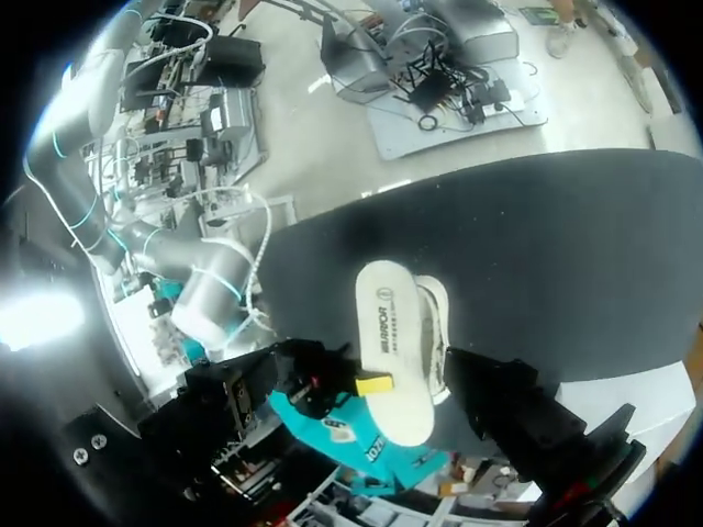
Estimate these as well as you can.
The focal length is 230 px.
**Between the surface at <242, 362> and the surface at <289, 463>, which is nearer the lens?**
The surface at <242, 362>

**Depth of the surface at <199, 350> minus depth of the surface at <261, 280>?**
0.78m

**If I'm looking through this camera, how far away is the surface at <331, 120>?**
1.15m

**How far is the surface at <296, 453> from me, looking through this camera?**
2.82m

